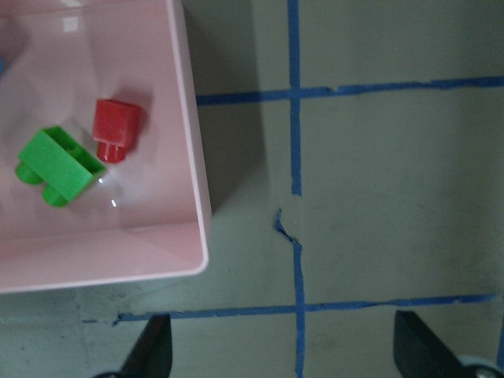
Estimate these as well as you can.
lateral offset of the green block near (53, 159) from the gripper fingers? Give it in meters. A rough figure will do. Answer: Estimate: 0.20 metres left.
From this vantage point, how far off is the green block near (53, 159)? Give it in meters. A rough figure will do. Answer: Approximately 0.33 metres.
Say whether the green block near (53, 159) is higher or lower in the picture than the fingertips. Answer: In the picture, the green block near (53, 159) appears higher than the fingertips.
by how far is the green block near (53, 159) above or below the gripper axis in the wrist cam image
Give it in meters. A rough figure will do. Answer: 0.07 metres up in the tool frame.
